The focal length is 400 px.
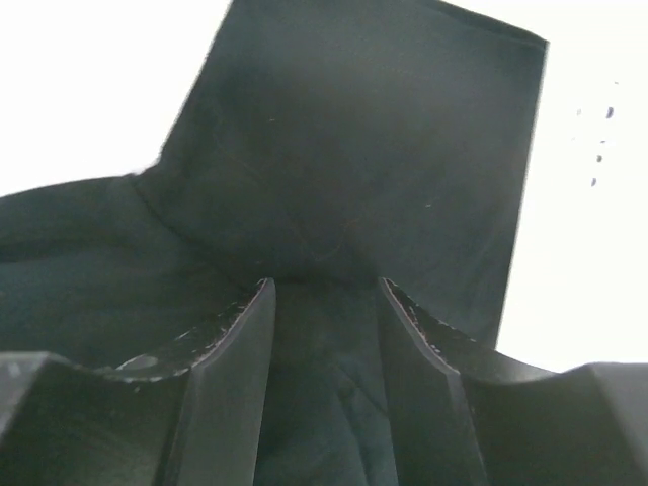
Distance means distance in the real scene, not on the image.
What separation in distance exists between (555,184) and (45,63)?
19.2 centimetres

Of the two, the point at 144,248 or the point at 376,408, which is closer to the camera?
the point at 144,248

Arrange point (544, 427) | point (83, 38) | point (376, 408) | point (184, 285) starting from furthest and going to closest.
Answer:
1. point (376, 408)
2. point (184, 285)
3. point (83, 38)
4. point (544, 427)

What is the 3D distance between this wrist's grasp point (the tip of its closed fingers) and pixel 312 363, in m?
0.034

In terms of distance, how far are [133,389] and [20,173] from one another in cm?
11.7

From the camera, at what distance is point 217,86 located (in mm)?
130

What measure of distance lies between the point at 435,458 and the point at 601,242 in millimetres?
163

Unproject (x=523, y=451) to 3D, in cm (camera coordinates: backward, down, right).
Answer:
(-4.6, 2.4, 2.3)

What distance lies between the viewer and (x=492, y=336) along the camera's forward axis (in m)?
0.189

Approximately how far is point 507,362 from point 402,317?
33 mm

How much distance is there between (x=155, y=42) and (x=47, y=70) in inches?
1.29

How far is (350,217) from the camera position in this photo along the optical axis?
0.505 ft

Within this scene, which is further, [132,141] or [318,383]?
[318,383]

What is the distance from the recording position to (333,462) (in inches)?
6.70

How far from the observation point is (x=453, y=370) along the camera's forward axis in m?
0.071

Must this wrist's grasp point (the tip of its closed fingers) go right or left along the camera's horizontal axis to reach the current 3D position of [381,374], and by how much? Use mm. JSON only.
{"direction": "right", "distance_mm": 26}

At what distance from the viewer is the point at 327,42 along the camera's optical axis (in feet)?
0.442

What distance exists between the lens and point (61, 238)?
0.125m

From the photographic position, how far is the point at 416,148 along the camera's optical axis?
156 mm

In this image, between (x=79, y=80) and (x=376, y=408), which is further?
(x=376, y=408)

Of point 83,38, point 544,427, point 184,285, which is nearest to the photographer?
point 544,427

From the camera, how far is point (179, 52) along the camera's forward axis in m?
0.124

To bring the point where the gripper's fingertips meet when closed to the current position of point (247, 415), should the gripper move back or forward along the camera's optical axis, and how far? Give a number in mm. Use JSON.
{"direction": "back", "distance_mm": 46}

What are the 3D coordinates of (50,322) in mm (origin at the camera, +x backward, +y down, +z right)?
(-127, 24, -89)

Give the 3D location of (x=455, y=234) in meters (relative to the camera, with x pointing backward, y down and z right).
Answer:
(-0.172, -0.006, 0.057)

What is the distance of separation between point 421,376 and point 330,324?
86mm

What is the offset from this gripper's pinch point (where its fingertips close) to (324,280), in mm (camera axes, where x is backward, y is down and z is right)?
(-9, -5, 1)
